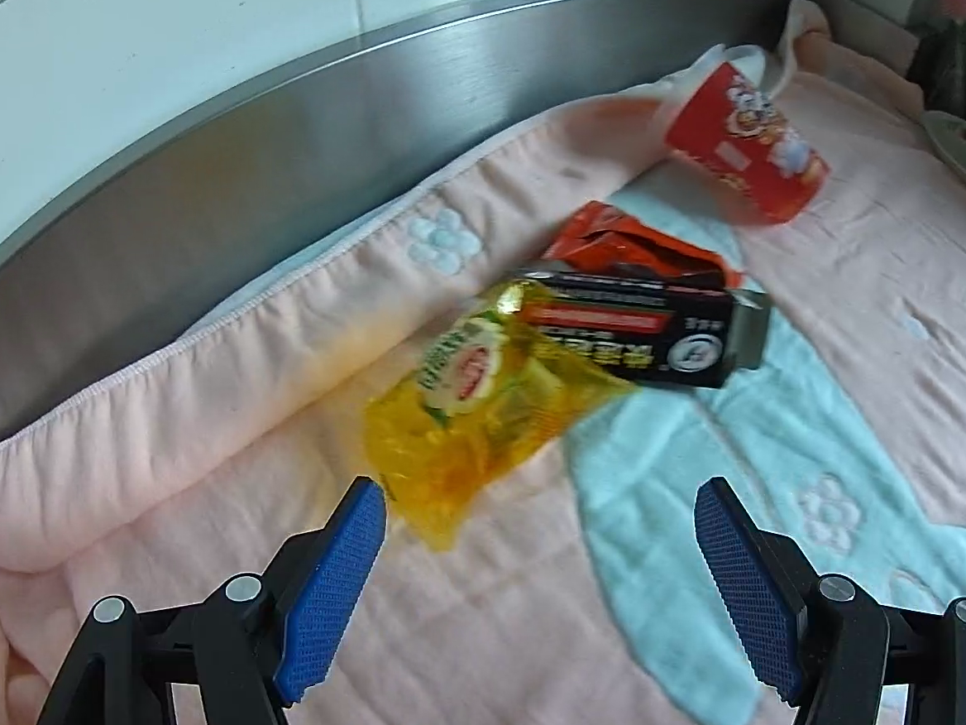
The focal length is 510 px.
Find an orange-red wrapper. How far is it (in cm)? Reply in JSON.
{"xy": [620, 244], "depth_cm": 25.0}
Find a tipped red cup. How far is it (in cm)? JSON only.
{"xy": [744, 157], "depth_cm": 29.4}
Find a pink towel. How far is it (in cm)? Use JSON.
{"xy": [910, 348], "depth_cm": 27.2}
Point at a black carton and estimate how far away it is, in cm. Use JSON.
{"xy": [645, 331], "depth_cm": 23.0}
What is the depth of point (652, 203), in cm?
32.9
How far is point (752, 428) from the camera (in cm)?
23.6
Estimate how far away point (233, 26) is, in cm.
17.3
